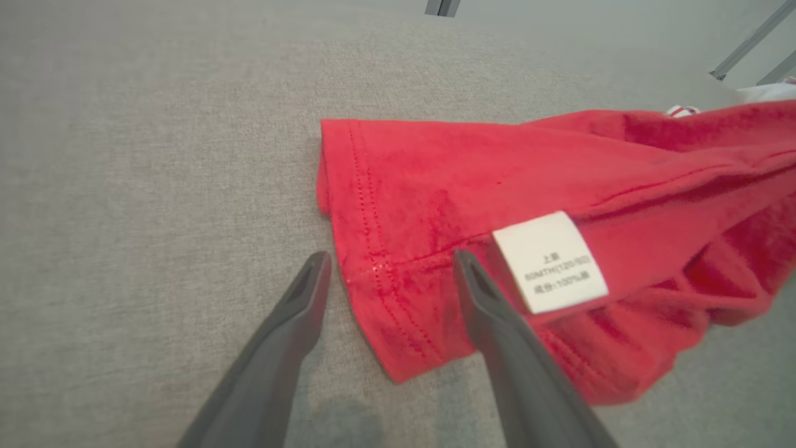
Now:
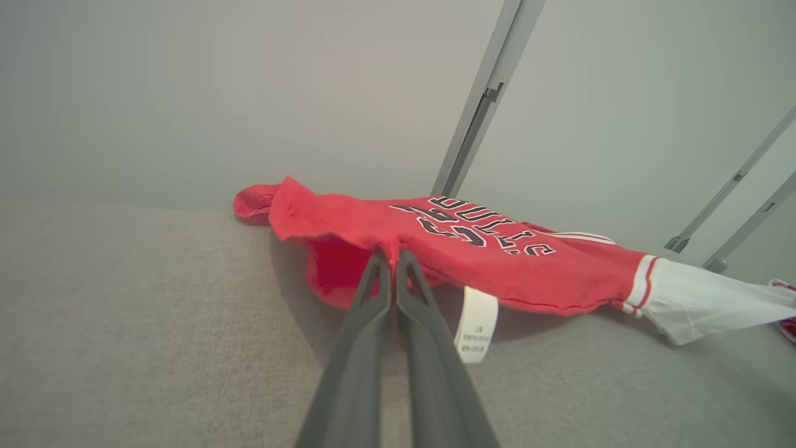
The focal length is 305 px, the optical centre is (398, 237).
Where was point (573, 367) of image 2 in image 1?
[539, 110]
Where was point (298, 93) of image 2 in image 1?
out of view
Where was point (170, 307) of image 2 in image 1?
[150, 44]
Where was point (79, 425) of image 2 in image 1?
[90, 108]
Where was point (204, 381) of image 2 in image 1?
[187, 87]
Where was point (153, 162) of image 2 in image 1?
out of view
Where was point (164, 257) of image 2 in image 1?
[139, 15]
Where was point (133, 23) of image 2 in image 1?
out of view
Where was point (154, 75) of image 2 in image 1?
out of view
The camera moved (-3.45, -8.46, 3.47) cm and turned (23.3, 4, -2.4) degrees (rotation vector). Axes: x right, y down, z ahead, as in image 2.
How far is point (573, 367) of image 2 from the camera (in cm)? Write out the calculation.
Match in image 1: (539, 110)
Lens distortion: small
With the camera's turn undone = (539, 110) rotated by (-23.3, -4, 2.4) degrees = (507, 247)
Shift in y = 247 - 367 = -120 px
Pixels from centre = 247 - 237 = 10 px
Depth = (focal length * move down - pixels from centre * move ahead) / shift = (305 * (-8.46) - 10 * 3.47) / (-120) = (-2580.3 - 34.7) / (-120) = -2615 / (-120) = 21.8 cm
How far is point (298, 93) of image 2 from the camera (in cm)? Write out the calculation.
Match in image 1: out of view, so can't triangulate
Estimated depth ≈ 45.0 cm
